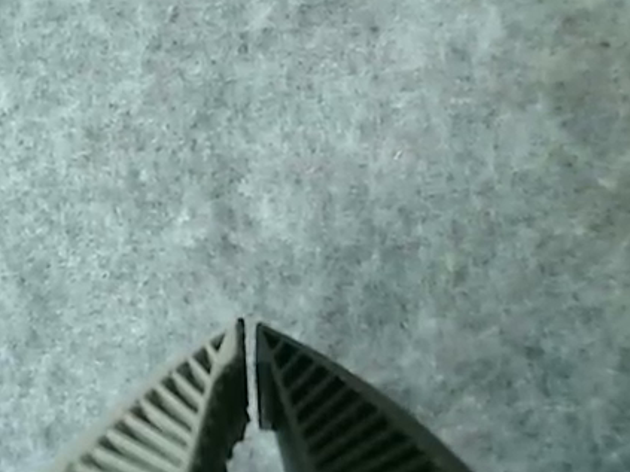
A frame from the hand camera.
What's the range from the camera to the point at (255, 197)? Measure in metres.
about 0.160 metres
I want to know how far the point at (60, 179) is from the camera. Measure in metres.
about 0.172 metres
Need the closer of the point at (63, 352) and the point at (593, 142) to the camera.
the point at (593, 142)
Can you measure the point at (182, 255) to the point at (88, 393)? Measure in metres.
about 0.042 metres
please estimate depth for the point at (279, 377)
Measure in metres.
about 0.112 metres
